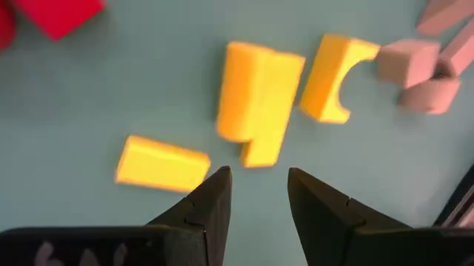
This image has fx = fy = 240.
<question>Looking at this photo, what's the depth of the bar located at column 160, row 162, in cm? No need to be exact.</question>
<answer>17 cm</answer>
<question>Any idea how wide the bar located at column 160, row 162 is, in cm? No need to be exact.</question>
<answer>3 cm</answer>
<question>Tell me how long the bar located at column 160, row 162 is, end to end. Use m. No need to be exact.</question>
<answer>0.06 m</answer>
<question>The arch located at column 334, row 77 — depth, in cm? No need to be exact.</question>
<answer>17 cm</answer>
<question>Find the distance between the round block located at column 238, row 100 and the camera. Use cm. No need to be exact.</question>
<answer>15 cm</answer>
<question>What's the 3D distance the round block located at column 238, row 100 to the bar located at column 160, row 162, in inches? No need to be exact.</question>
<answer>3 in</answer>
